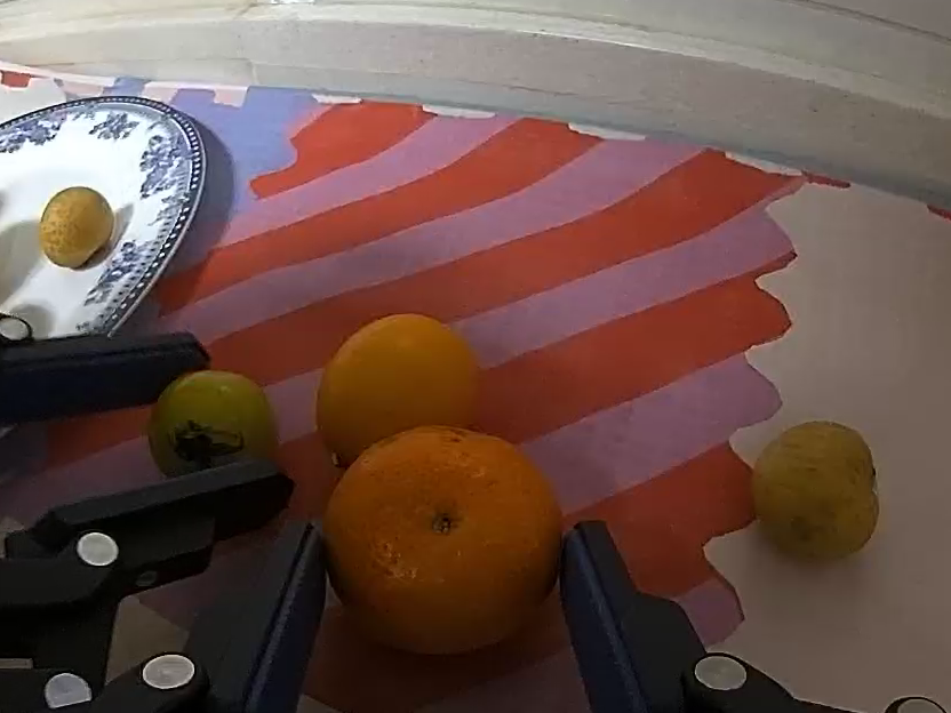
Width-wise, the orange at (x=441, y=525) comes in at 4.0 centimeters.
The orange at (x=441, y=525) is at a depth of 11.0 centimeters.
